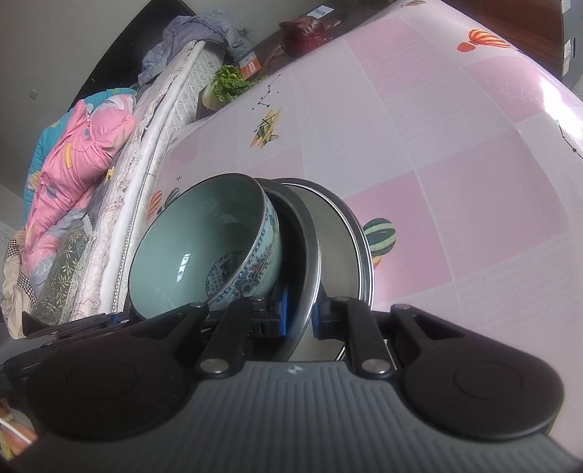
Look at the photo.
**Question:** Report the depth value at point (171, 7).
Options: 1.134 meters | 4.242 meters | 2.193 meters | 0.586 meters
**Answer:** 1.134 meters

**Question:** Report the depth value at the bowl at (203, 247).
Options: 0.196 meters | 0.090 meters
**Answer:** 0.196 meters

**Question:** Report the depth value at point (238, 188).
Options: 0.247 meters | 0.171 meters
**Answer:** 0.171 meters

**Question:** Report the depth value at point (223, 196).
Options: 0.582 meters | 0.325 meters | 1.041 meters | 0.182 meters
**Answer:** 0.182 meters

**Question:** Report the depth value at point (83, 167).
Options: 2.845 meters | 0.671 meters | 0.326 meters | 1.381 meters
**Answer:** 0.671 meters

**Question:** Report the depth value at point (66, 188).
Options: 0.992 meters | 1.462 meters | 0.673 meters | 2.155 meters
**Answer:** 0.673 meters

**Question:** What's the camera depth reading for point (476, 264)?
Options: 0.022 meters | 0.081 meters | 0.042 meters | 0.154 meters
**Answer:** 0.154 meters

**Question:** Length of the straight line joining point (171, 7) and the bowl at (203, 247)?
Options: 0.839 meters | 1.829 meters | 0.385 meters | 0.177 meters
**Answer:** 1.829 meters

